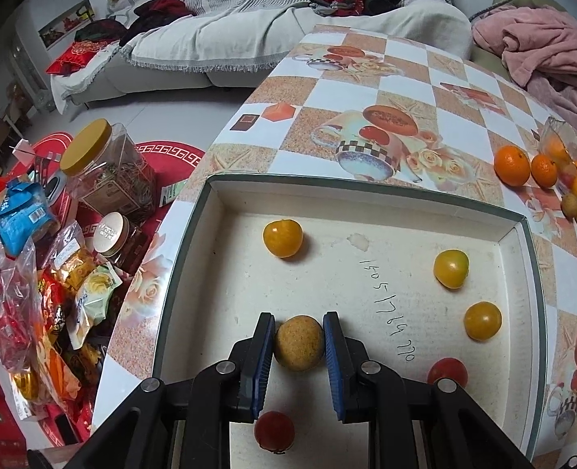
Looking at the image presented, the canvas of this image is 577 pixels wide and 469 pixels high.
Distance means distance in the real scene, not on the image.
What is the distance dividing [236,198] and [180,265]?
5.5 centimetres

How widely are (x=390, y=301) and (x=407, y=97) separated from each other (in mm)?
221

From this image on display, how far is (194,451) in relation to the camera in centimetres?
3.9

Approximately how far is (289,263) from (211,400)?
0.305ft

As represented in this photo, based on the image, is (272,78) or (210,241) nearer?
(210,241)

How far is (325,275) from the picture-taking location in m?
0.138

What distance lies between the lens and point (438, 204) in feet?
0.413

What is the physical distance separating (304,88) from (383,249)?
0.192m

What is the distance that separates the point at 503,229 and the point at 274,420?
0.598 feet

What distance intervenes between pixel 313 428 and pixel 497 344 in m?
0.125

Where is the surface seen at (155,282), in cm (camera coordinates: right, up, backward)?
(-8.9, -3.0, -14.9)

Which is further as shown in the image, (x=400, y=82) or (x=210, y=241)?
(x=400, y=82)

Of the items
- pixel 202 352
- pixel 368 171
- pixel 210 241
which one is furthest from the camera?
pixel 368 171

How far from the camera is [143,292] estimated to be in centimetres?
14.6

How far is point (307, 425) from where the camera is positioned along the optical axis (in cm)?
10.0

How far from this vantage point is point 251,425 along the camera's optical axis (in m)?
0.102

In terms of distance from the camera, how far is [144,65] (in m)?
0.882

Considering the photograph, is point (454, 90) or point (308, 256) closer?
point (308, 256)

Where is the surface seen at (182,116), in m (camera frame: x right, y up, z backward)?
(-0.563, 0.633, -1.148)

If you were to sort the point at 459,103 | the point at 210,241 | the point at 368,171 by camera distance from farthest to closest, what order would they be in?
the point at 459,103
the point at 368,171
the point at 210,241

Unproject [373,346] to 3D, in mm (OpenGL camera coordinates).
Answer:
(44, -58, -117)

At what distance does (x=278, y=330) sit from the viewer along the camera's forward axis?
0.110 m
